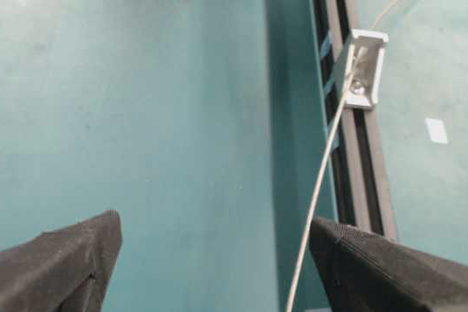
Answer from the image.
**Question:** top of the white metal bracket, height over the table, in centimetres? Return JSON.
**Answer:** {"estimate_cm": 6.3}

